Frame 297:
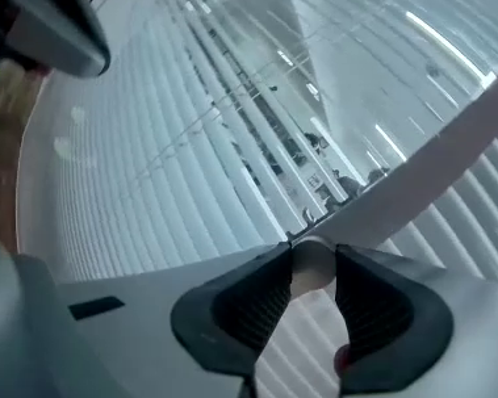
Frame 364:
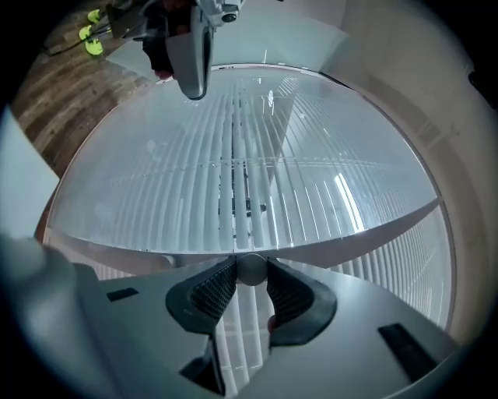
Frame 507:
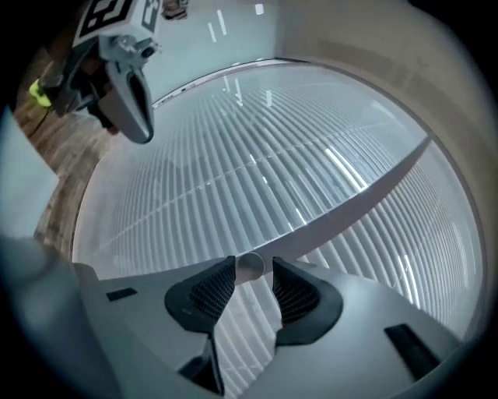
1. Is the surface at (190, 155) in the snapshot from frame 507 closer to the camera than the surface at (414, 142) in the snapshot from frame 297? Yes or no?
no
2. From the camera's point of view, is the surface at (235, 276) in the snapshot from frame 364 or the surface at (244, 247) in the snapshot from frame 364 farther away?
surface at (244, 247) in the snapshot from frame 364
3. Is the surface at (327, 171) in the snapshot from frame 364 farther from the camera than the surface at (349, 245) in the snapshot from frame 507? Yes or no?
yes
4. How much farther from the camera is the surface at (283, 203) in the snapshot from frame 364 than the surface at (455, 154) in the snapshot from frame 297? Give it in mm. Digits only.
83
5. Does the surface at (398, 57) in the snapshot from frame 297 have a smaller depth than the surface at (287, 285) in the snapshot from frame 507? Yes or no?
no
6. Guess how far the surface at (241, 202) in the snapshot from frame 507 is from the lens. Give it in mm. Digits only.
193
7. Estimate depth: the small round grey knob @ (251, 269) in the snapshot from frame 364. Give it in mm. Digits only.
106
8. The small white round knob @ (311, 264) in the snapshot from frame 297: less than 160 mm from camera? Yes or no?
yes
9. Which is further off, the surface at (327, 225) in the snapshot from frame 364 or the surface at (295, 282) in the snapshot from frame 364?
surface at (327, 225) in the snapshot from frame 364
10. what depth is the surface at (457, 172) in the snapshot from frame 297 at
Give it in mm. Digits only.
84
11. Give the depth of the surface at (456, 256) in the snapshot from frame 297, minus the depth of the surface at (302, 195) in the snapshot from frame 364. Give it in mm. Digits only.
-80
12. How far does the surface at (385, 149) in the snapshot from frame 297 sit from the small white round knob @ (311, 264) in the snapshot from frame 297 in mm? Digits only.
98
